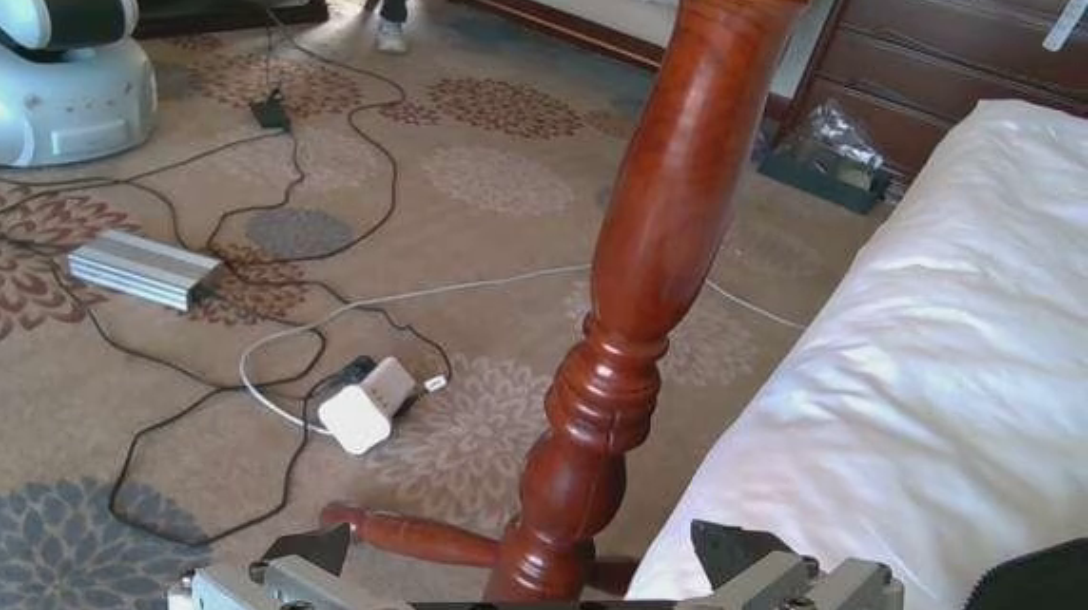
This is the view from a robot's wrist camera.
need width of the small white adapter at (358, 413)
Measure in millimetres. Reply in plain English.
Side to side, the width of the small white adapter at (358, 413) is about 97mm.

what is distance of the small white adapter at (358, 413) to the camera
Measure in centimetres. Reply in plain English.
The z-distance from the camera to the small white adapter at (358, 413) is 119.5cm.

